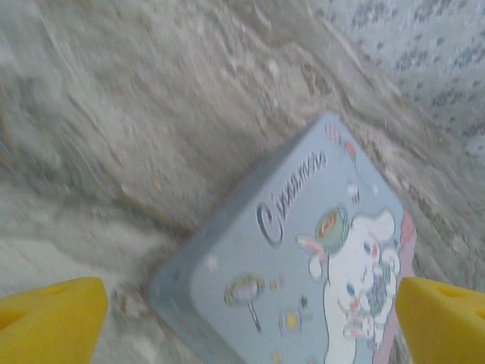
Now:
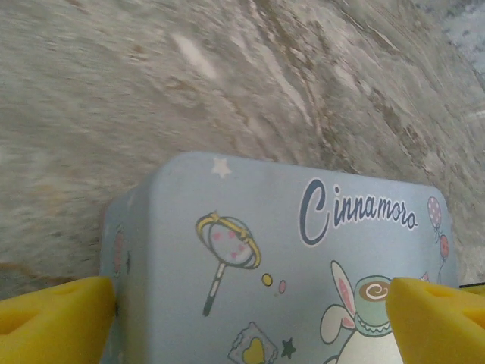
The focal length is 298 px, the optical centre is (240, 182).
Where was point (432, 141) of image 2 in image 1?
[457, 228]
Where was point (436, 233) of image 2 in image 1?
moved
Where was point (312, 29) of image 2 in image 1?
[371, 145]
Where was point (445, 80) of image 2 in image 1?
[465, 183]
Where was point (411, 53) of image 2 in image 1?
[437, 161]
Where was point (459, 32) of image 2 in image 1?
[474, 147]
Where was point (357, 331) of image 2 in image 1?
moved
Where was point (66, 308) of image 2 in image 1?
on the gripper
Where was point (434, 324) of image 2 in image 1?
on the gripper
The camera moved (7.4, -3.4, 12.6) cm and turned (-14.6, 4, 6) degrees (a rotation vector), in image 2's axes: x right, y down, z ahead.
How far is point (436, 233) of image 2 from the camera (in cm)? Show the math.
Match in image 1: it moved, so can't triangulate
Depth ~ 15.9 cm
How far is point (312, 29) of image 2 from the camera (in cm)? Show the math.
Match in image 1: (371, 145)
Lens distortion: small
Corrected for the turn = (371, 145) rotated by (14.6, -4, -6) degrees = (346, 52)
Parallax in x = 346 - 312 = 34 px
Pixels from centre = 346 - 240 = 106 px
Depth = (focal length * move right - pixels from centre * move ahead) / parallax = (298 * 7.4 - 106 * 12.6) / 34 = (2205.2 - 1335.6) / 34 = 869.6 / 34 = 25.6 cm
